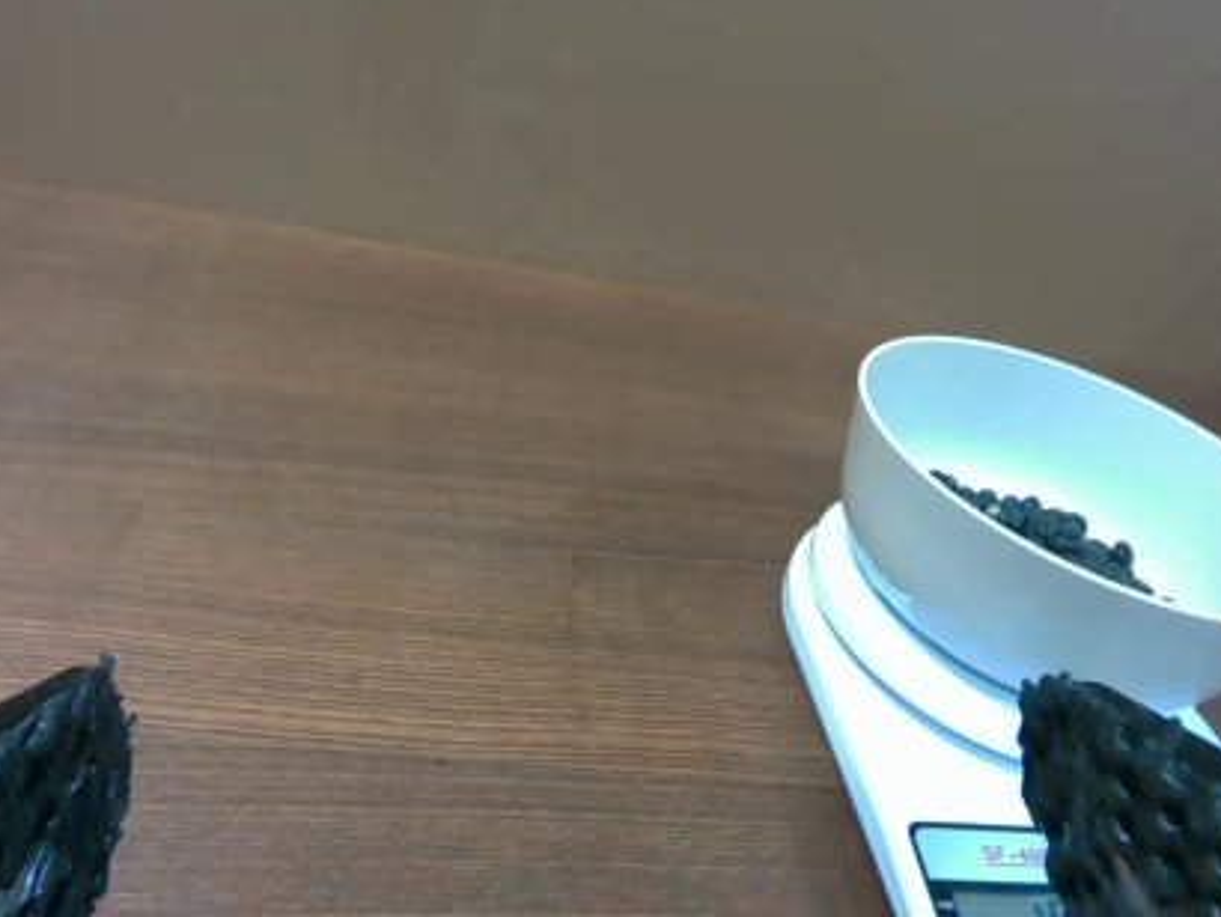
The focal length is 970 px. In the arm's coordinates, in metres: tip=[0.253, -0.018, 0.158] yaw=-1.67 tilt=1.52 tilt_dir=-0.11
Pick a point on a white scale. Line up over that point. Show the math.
White scale: at (915, 713)
Spot straight below the gripper: below the picture
Error right in the picture ≈ 0.140 m
Error up in the picture ≈ 0.158 m
Picture right, in the arm's axes = (cos(yaw), sin(yaw)) = (cos(-1.67), sin(-1.67)) = (-0.099, -0.995)
Picture up, in the arm's axes = (-sin(yaw), cos(yaw)) = (0.995, -0.099)
Move = error right × picture right + error up × picture up = 0.140 × (-0.099, -0.995) + 0.158 × (0.995, -0.099) = (0.143, -0.155) m
New position = tip + move = (0.253, -0.018) + (0.143, -0.155) = (0.396, -0.173) m
Length of the move = √(0.143² + (-0.155)²) = 0.211 m
Lined up already (within 0.02 m)? 0.211 ≥ 0.02, so no
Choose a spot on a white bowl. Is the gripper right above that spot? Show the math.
White bowl: at (984, 412)
Spot straight below the gripper: below the picture
Error right in the picture ≈ 0.188 m
Error up in the picture ≈ 0.287 m
Picture right, in the arm's axes = (cos(yaw), sin(yaw)) = (cos(-1.67), sin(-1.67)) = (-0.099, -0.995)
Picture up, in the arm's axes = (-sin(yaw), cos(yaw)) = (0.995, -0.099)
Move = error right × picture right + error up × picture up = 0.188 × (-0.099, -0.995) + 0.287 × (0.995, -0.099) = (0.267, -0.215) m
New position = tip + move = (0.253, -0.018) + (0.267, -0.215) = (0.520, -0.233) m
Length of the move = √(0.267² + (-0.215)²) = 0.343 m
Lined up (within 0.02 m)? 0.343 ≥ 0.02, so no
